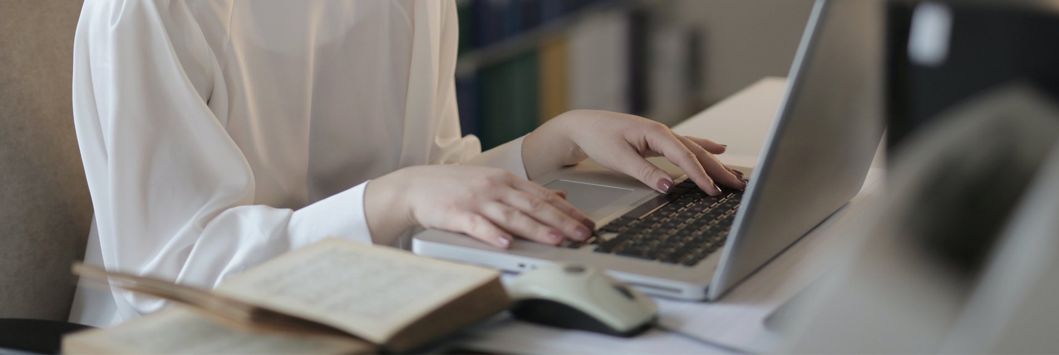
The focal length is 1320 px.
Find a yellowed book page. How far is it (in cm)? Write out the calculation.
Pixel: (356, 285)
Opposite edges: (220, 285), (498, 277)
Size in pixels = sqrt((498 - 220)^2 + (285 - 277)^2) = 278 px
Actual size: about 17.5 cm
Depth = focal length * actual size / size in pixels = 1320 * 17.5 / 278 = 83.1 cm
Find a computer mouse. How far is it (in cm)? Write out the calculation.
Pixel: (580, 300)
Opposite edges: (507, 287), (655, 312)
Size in pixels = sqrt((655 - 507)^2 + (312 - 287)^2) = 150 px
Actual size: about 9.6 cm
Depth = focal length * actual size / size in pixels = 1320 * 9.6 / 150 = 84.5 cm
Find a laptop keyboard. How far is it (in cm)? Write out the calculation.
Pixel: (670, 227)
Opposite edges: (569, 246), (738, 206)
Size in pixels = sqrt((738 - 569)^2 + (246 - 206)^2) = 174 px
Actual size: about 13.2 cm
Depth = focal length * actual size / size in pixels = 1320 * 13.2 / 174 = 100.1 cm
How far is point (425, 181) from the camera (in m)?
1.03
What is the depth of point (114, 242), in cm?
108.1
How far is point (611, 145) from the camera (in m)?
1.17
